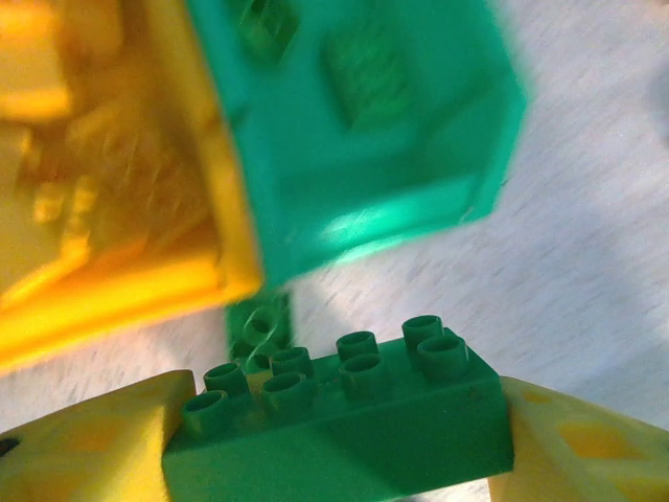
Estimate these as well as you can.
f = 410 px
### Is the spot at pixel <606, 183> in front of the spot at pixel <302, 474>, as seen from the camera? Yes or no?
no

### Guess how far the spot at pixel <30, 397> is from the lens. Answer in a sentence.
It's roughly 0.182 m from the lens.

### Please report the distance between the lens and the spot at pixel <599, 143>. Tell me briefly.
Approximately 0.265 m.

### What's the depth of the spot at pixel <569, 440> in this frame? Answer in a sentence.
It's roughly 0.064 m from the lens.

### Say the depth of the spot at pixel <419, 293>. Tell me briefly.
Depth: 0.226 m.

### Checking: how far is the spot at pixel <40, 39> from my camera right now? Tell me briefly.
Roughly 0.169 m from the viewpoint.

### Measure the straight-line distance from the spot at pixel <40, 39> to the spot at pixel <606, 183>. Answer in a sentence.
The distance is about 0.318 m.

